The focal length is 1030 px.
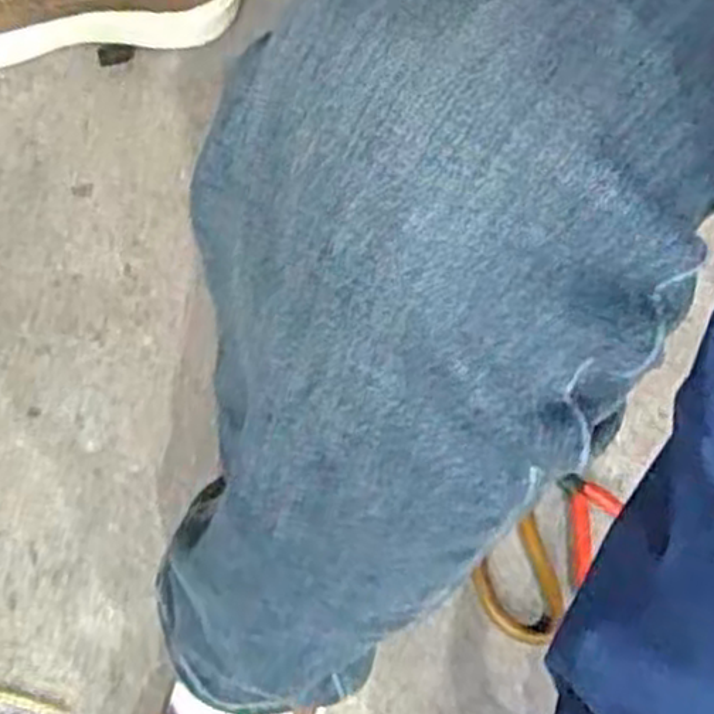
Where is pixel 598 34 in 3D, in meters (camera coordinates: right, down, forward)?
(0.050, -0.067, 0.218)

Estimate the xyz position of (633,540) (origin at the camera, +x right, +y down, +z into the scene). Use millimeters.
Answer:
(113, 75, 424)

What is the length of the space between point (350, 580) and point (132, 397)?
404 millimetres

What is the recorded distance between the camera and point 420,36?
0.701ft

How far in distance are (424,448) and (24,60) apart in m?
0.64

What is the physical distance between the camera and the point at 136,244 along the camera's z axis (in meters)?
0.76

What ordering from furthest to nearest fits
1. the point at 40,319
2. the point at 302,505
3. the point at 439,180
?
the point at 40,319 → the point at 302,505 → the point at 439,180

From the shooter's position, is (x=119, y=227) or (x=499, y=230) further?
(x=119, y=227)

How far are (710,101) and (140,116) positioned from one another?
2.017ft

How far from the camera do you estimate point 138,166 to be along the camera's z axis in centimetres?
77.5

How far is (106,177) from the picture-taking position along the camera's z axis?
0.77 metres

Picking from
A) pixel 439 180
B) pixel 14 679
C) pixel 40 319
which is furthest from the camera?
pixel 40 319

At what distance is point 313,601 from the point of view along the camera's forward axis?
0.37 metres

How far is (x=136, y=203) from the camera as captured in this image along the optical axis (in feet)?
2.51

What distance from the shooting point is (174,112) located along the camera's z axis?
2.584 feet

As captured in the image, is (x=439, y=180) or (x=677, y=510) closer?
(x=439, y=180)

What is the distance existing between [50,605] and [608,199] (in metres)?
0.55

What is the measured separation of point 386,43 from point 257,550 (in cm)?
18.6

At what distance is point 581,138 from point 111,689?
1.815 ft

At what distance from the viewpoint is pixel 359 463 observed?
10.61 inches

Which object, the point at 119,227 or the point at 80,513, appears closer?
the point at 80,513

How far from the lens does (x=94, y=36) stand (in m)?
0.79

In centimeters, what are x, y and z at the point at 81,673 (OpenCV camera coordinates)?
(-17.9, 20.6, 65.5)
